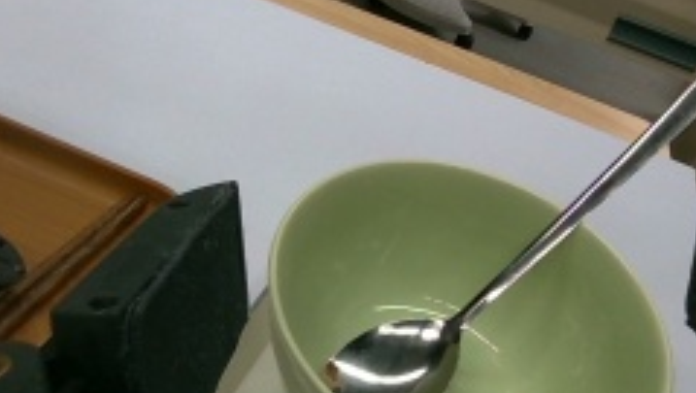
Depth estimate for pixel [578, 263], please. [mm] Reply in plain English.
The estimated depth of pixel [578, 263] from the camera is 216 mm.

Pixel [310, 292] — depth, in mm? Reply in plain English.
Pixel [310, 292] lies at roughly 208 mm from the camera.

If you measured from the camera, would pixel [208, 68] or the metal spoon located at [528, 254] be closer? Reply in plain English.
Between pixel [208, 68] and the metal spoon located at [528, 254], the lens is nearest to the metal spoon located at [528, 254].

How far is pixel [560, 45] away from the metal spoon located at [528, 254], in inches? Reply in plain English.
Pixel [560, 45] and the metal spoon located at [528, 254] are 83.9 in apart.

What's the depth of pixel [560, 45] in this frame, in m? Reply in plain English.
Seen from the camera, pixel [560, 45] lies at a depth of 2.150 m.

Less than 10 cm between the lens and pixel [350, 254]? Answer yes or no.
No.

